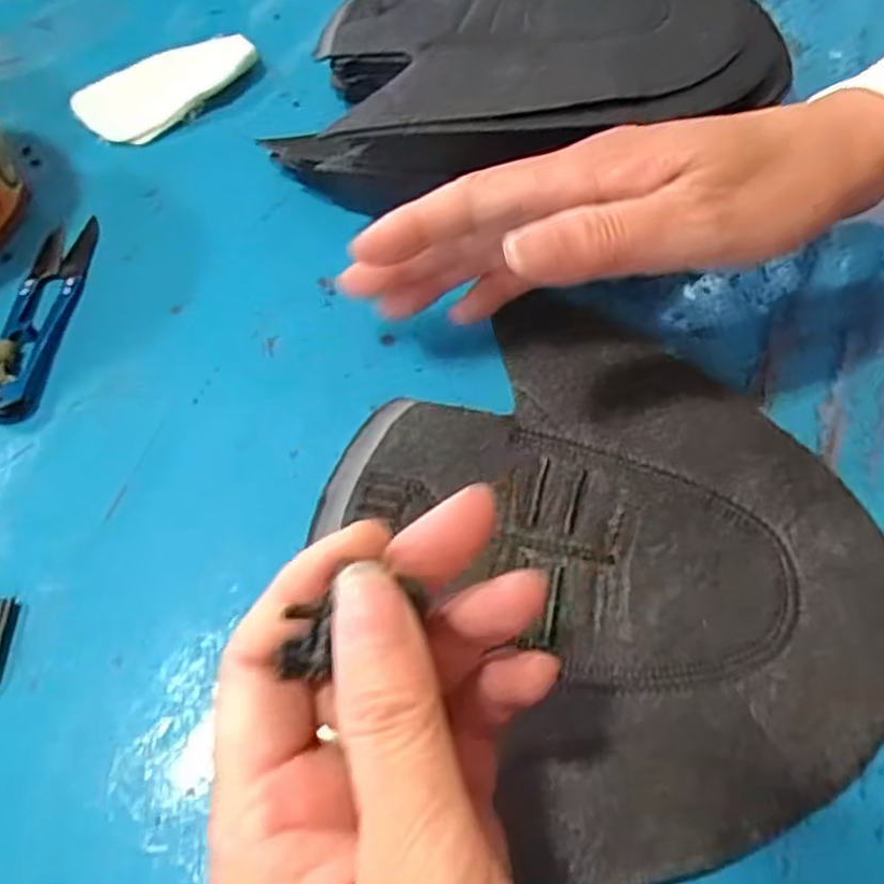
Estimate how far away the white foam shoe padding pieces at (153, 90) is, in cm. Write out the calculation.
Endpoints: (87, 129), (256, 48)
Real size ≈ 10.1 cm
Size in pixels = √((256 − 87)² + (129 − 48)²) = 187 px
Focal length ≈ 770 px
Distance from the camera = focal length × real size ÷ size in pixels = 770 × 10.1 ÷ 187 = 41.6 cm
